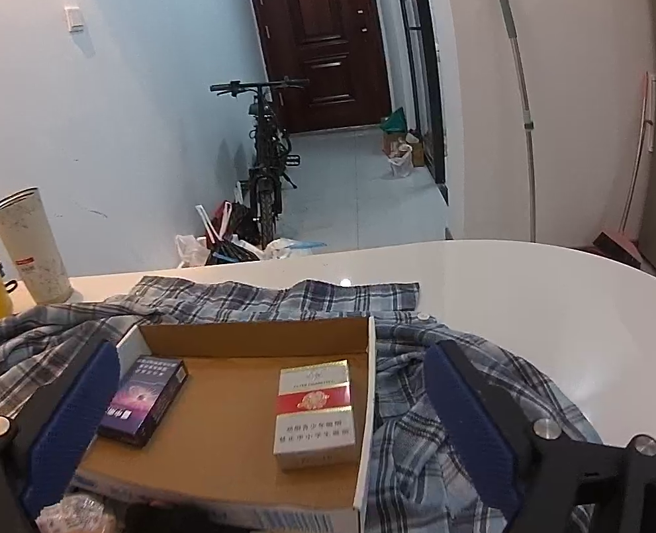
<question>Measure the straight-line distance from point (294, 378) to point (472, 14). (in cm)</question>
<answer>138.2 centimetres</answer>
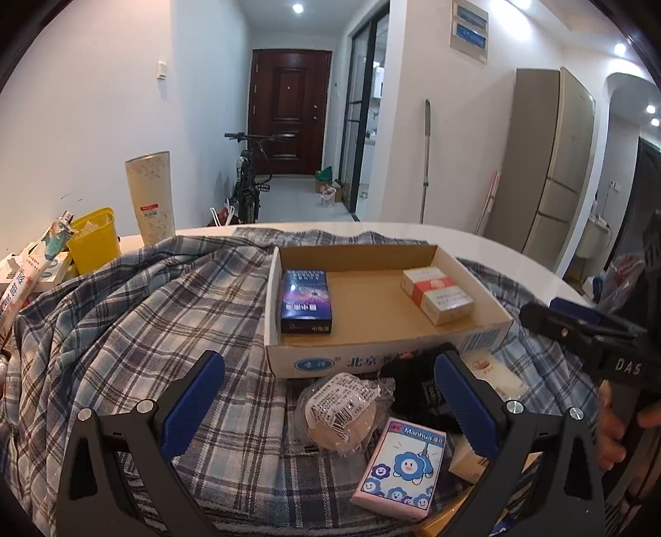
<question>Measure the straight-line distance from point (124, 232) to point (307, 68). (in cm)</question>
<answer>376.4 centimetres</answer>
